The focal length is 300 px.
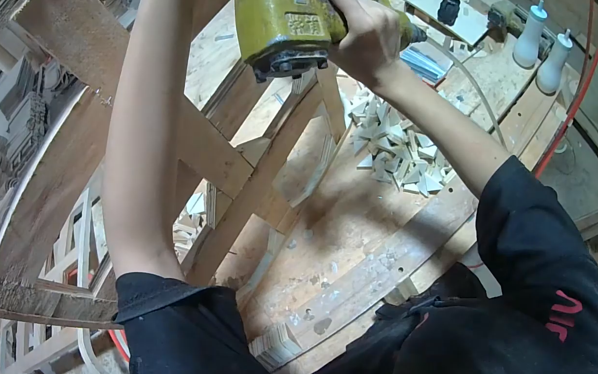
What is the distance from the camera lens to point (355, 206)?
64.8 centimetres

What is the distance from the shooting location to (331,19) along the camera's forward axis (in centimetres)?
22.9

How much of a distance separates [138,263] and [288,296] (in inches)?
17.96

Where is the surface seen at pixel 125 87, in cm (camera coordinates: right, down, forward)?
(-11.6, -6.7, 17.0)

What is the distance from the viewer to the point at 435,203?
55.6cm

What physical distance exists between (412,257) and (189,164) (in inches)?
17.16

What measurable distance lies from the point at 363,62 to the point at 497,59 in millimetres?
611

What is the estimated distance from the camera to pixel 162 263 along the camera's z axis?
0.673 feet

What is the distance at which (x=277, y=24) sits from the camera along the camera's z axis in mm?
184

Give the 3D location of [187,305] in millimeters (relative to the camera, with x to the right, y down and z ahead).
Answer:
(-81, 91, 203)

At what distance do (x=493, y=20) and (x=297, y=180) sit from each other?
2.340 feet

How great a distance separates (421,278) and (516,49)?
23.94 inches

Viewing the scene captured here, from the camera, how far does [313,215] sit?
65.6cm

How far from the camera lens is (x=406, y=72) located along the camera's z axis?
27.1cm

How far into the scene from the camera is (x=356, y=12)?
0.218 meters

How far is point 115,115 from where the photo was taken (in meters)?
0.175

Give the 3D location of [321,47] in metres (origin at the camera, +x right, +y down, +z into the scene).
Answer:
(0.019, -0.105, 0.209)

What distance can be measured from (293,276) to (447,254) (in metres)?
0.330
